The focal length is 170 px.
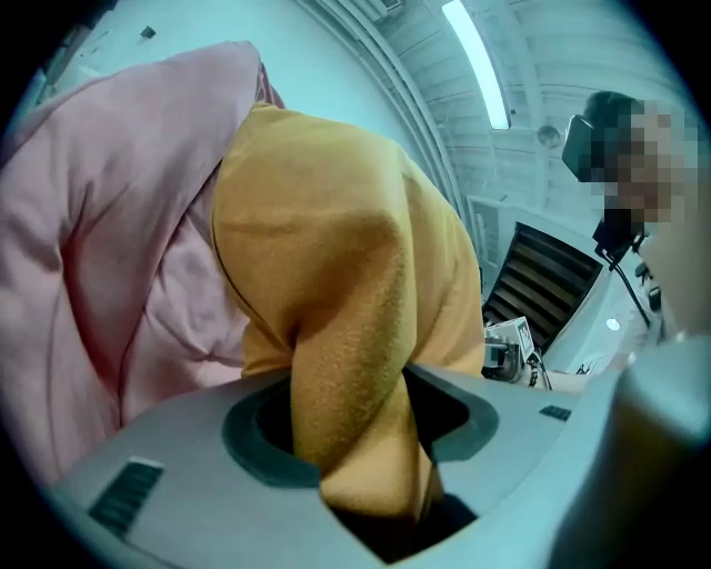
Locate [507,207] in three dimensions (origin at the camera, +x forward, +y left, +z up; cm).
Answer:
(163.7, -191.6, 95.4)

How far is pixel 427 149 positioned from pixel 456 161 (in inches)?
19.67

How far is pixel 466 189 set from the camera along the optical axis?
7.435ft

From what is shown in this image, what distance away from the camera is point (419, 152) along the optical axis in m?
2.06

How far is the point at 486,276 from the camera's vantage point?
331.1 cm

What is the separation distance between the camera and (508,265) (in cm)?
206.9

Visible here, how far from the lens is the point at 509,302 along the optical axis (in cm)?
215.7

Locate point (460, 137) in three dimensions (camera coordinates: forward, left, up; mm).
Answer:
(1579, -1331, 1877)

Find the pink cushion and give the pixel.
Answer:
[100,256]

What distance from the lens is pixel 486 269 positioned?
10.234 feet

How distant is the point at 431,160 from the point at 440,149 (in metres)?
0.33

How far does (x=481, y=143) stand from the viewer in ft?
4.69

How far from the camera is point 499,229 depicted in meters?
2.04
